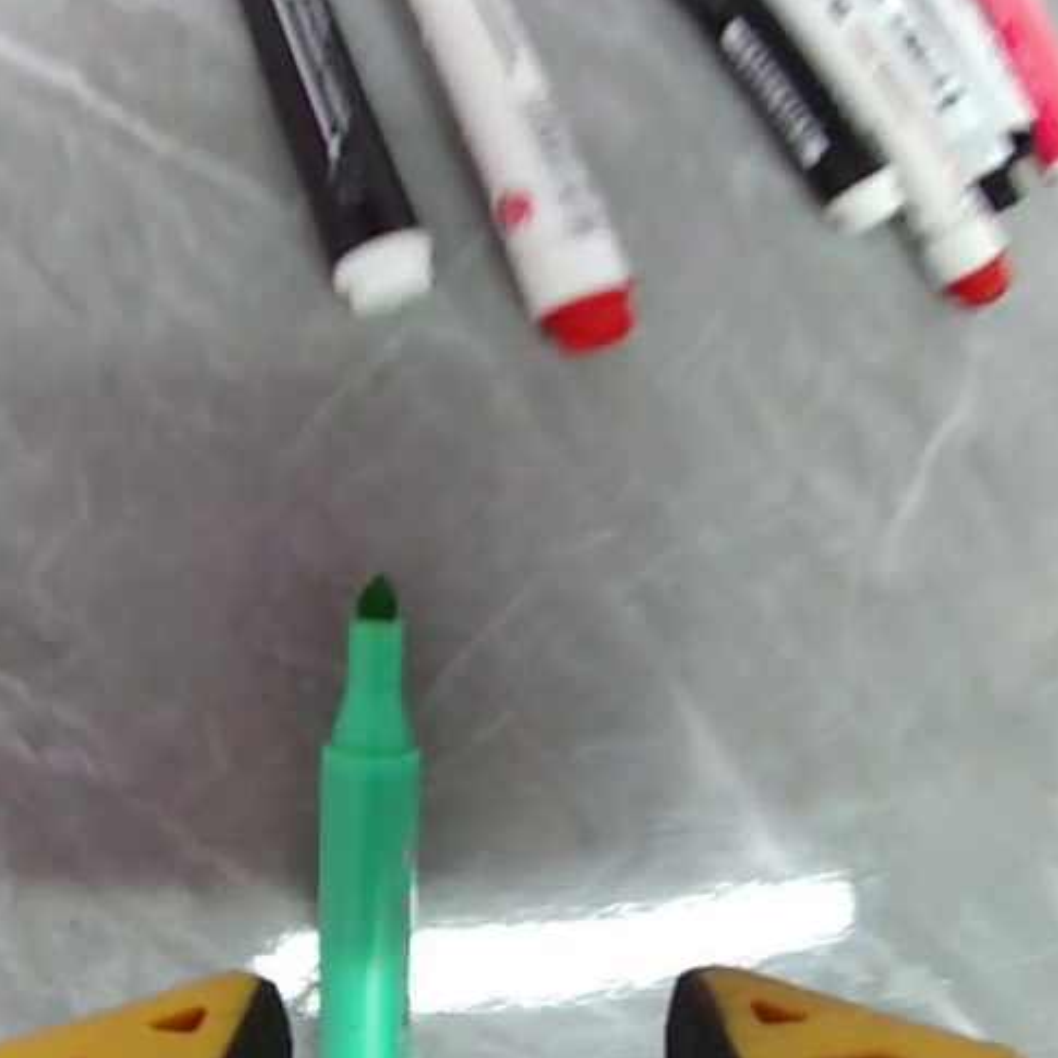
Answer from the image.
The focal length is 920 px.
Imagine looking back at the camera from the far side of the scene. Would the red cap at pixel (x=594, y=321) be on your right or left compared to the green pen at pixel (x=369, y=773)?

Left.

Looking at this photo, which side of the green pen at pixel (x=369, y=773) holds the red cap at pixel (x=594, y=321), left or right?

Right.

